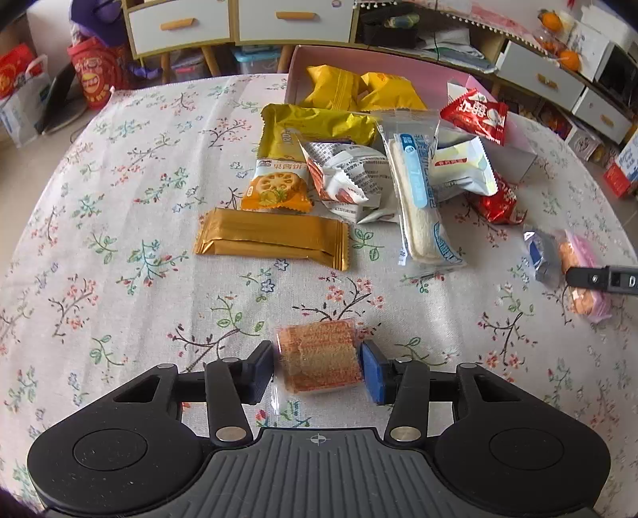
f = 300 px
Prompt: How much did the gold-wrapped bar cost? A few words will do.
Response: Can't tell from the photo.

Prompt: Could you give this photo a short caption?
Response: Gripper among snacks on a floral tablecloth

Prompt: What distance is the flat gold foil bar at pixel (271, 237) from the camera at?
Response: 19.2 centimeters

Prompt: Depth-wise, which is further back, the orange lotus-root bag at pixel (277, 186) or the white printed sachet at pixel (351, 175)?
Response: The orange lotus-root bag

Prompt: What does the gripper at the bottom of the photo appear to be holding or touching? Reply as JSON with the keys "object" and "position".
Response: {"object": "clear-wrapped orange-brown biscuit pack", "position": "between the gripper's fingertips"}

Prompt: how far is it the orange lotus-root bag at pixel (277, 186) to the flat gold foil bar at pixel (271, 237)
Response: 4.3 centimeters

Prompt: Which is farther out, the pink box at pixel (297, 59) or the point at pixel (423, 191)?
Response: The pink box

